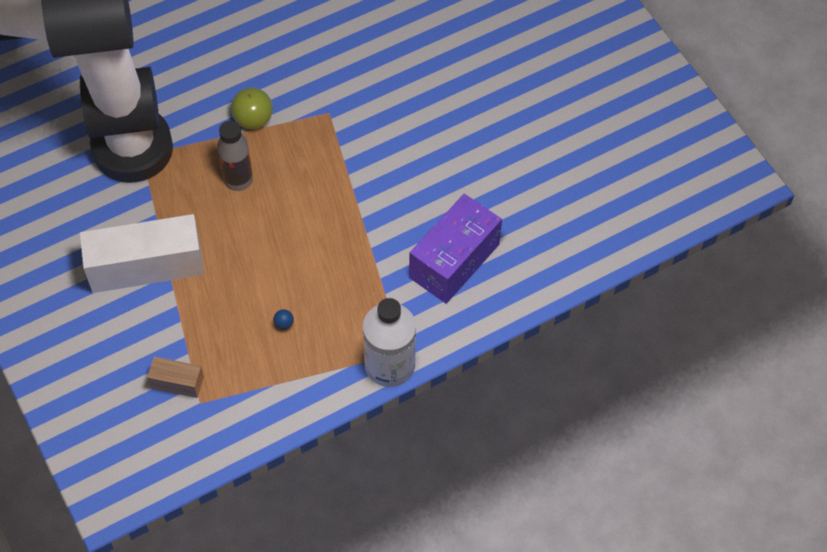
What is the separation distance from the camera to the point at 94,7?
1844 mm

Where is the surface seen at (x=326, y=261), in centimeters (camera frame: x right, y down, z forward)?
(-12.2, -2.0, 217.5)

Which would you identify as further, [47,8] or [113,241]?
[113,241]

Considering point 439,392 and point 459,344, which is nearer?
point 459,344

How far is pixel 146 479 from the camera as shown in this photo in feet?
6.61

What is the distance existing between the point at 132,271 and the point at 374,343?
1.226 feet

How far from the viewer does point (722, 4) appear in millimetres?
3240

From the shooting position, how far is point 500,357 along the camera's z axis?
2.84 meters

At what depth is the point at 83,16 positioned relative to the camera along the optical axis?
1.84 metres

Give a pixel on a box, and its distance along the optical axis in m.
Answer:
(455, 248), 2.103 m

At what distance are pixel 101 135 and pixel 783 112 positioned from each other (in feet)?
5.01

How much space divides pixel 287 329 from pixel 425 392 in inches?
28.80

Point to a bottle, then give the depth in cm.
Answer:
(389, 343), 197.8 cm

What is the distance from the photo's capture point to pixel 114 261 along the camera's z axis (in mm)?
2091

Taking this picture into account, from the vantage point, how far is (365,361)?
206.5 cm

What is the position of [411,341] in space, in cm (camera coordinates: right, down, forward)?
(-0.3, 8.5, 199.6)

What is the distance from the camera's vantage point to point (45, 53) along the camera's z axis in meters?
2.35

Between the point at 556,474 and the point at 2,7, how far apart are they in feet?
4.13

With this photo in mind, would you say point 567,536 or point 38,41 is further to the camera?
point 567,536
